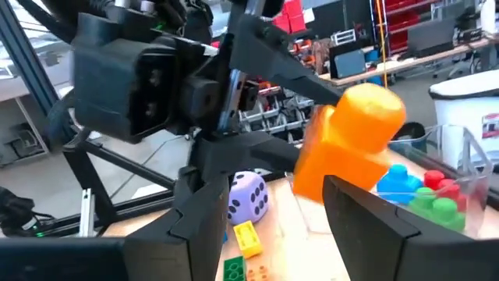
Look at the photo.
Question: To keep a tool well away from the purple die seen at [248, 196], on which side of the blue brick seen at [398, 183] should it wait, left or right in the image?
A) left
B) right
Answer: B

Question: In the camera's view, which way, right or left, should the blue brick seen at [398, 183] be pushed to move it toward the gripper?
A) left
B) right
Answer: A

